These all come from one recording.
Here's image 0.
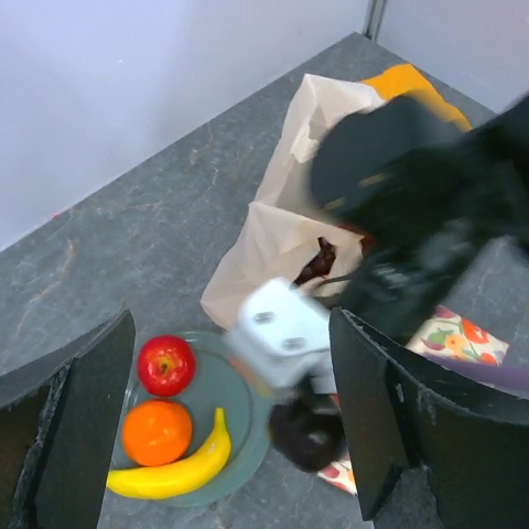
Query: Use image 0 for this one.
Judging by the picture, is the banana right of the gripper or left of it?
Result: left
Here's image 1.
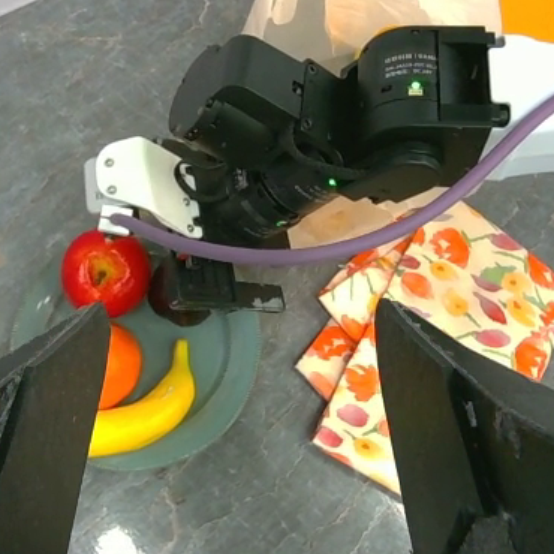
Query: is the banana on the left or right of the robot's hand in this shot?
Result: left
